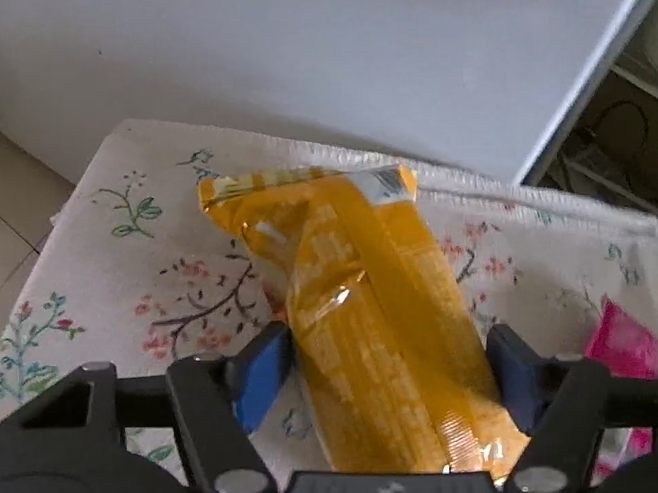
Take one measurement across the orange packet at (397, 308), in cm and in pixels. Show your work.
True span ≈ 4.6 cm
Opposite edges: (297, 352), (456, 284)
Span in pixels = √((456 − 297)² + (352 − 284)²) = 173 px
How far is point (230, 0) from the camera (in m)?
0.21
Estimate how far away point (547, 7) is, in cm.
16.4
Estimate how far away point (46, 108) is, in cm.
36.5
